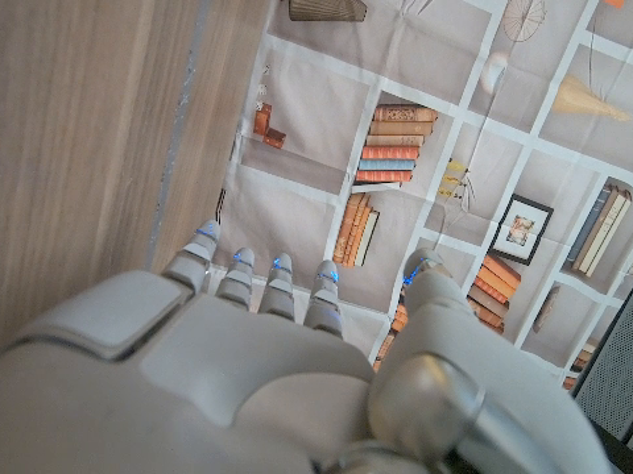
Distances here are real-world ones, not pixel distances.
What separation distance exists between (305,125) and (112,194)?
1.242ft

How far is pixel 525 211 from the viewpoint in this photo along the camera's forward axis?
58.9 centimetres

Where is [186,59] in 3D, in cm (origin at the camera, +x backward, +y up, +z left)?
(-22.2, 12.6, 10.0)

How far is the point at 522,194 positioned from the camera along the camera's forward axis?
57.9 centimetres

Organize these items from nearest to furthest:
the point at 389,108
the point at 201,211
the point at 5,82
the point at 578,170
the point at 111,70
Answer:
the point at 5,82
the point at 111,70
the point at 201,211
the point at 389,108
the point at 578,170

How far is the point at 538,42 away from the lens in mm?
519

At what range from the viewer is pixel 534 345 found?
67.2 centimetres

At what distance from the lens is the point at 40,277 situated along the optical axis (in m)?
0.130

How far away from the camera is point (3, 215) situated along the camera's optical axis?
10.2 centimetres

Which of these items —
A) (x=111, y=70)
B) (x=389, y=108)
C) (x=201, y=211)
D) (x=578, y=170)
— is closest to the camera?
(x=111, y=70)

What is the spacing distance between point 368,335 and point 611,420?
1.248 m

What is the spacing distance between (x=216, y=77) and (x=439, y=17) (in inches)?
15.33

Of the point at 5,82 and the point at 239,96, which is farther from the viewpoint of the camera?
the point at 239,96

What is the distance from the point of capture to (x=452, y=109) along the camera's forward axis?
52.8 centimetres

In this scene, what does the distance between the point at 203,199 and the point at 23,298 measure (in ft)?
0.935

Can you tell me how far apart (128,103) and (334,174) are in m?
0.391

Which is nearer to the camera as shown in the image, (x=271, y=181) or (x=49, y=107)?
(x=49, y=107)

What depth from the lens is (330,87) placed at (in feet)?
1.625

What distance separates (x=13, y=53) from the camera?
3.61 inches

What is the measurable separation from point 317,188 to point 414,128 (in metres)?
0.192

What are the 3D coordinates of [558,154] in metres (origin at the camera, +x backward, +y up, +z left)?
(-0.569, 0.136, -0.433)

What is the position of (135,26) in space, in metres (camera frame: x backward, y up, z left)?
(-0.151, 0.102, 0.096)

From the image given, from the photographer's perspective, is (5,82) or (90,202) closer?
(5,82)
